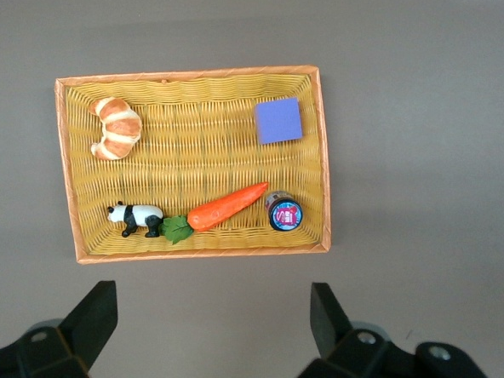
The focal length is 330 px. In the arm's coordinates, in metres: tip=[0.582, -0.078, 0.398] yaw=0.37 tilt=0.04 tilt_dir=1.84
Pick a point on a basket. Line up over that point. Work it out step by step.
Basket: at (198, 152)
Spot straight below the gripper: (227, 206)
Error right in the picture ≈ -0.047 m
Error up in the picture ≈ 0.087 m
Picture right, in the arm's axes = (cos(yaw), sin(yaw)) = (cos(0.37), sin(0.37)) = (0.932, 0.362)
Picture up, in the arm's axes = (-sin(yaw), cos(yaw)) = (-0.362, 0.932)
Move = error right · picture right + error up · picture up = -0.047 · (0.932, 0.362) + 0.087 · (-0.362, 0.932) = (-0.075, 0.064) m
Target = tip + move = (0.582, -0.078) + (-0.075, 0.064) = (0.507, -0.014) m
Distance to move = √((-0.075)² + 0.064²) = 0.099 m
Lined up already (within 0.02 m)? 0.099 ≥ 0.02, so no
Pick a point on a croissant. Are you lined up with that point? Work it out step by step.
Croissant: at (123, 124)
Spot straight below the gripper: (227, 206)
Error right in the picture ≈ -0.154 m
Error up in the picture ≈ 0.131 m
Picture right, in the arm's axes = (cos(yaw), sin(yaw)) = (cos(0.37), sin(0.37)) = (0.932, 0.362)
Picture up, in the arm's axes = (-sin(yaw), cos(yaw)) = (-0.362, 0.932)
Move = error right · picture right + error up · picture up = -0.154 · (0.932, 0.362) + 0.131 · (-0.362, 0.932) = (-0.191, 0.066) m
Target = tip + move = (0.582, -0.078) + (-0.191, 0.066) = (0.391, -0.012) m
Distance to move = √((-0.191)² + 0.066²) = 0.202 m
Lined up (within 0.02 m)? 0.202 ≥ 0.02, so no
